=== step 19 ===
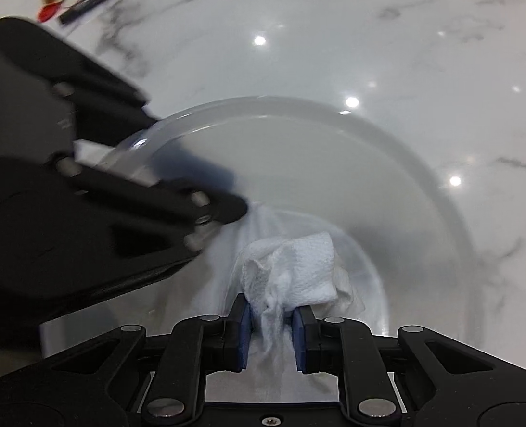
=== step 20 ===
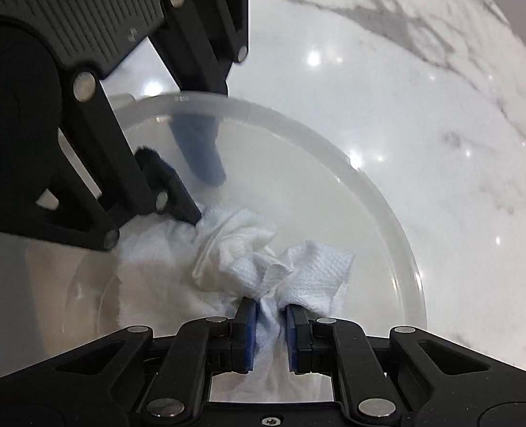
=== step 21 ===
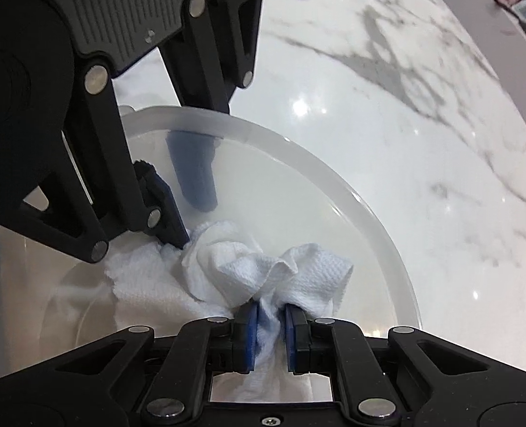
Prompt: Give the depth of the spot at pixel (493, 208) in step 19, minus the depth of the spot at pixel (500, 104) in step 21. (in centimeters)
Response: -20.0 centimetres

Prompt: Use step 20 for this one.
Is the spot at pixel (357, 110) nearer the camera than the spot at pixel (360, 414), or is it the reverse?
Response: the spot at pixel (360, 414)

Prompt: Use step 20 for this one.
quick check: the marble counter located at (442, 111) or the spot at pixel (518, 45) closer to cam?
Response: the marble counter located at (442, 111)

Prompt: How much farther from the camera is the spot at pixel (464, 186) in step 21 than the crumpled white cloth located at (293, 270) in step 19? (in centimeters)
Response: 15.4 centimetres

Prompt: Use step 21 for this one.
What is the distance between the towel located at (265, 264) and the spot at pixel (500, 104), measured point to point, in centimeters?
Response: 43.9 centimetres

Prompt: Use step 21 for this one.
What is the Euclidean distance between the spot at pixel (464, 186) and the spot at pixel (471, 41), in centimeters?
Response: 33.2 centimetres

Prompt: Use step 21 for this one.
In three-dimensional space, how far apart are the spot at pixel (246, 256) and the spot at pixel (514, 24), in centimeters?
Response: 155.4 centimetres

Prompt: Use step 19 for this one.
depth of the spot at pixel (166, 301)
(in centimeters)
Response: 17.9 centimetres

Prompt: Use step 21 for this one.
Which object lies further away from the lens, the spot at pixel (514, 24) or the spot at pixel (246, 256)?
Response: the spot at pixel (514, 24)

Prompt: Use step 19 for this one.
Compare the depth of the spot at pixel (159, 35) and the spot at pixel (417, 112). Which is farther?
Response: the spot at pixel (159, 35)

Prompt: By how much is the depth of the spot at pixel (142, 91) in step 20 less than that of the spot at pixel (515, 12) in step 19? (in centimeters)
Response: 5.3 centimetres

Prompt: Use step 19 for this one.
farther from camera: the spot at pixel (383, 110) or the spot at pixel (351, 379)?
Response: the spot at pixel (383, 110)

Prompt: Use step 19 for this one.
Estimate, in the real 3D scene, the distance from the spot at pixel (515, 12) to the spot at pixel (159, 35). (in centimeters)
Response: 33.7 centimetres

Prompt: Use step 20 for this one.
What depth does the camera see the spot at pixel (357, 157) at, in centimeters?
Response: 21.7 centimetres

